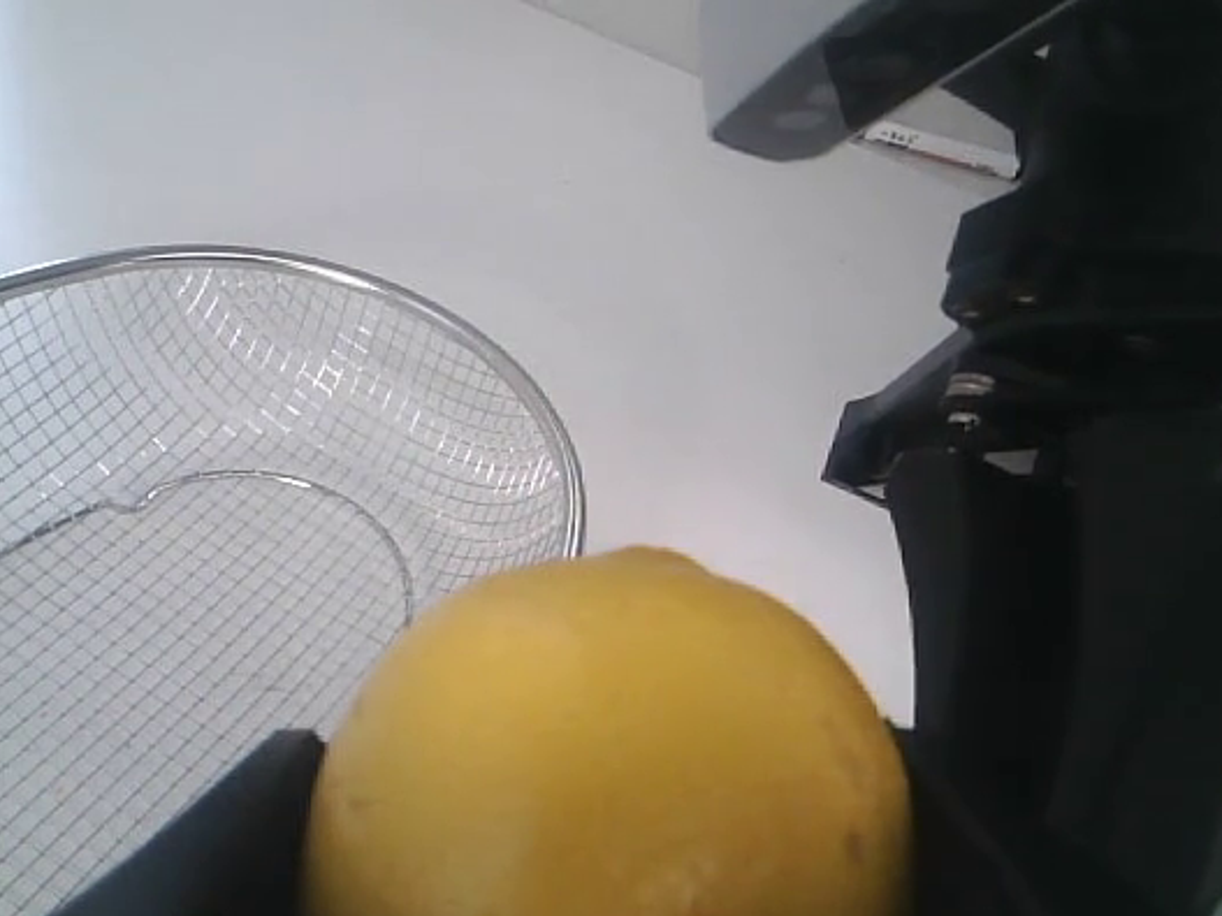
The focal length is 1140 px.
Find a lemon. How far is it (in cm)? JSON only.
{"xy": [606, 847], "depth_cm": 8.6}
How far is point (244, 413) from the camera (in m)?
0.368
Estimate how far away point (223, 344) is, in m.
0.361
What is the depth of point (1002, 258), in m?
0.151
